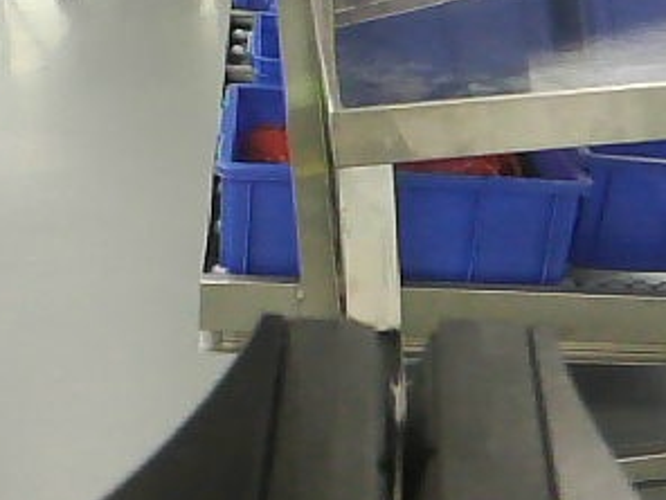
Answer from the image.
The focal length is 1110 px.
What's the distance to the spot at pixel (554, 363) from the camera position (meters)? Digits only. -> 0.10
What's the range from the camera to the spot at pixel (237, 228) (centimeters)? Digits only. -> 129
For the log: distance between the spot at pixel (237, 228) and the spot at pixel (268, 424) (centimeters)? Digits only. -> 121
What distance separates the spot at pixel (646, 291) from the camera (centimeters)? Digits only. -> 139
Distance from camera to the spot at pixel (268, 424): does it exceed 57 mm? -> yep
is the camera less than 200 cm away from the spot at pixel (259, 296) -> yep
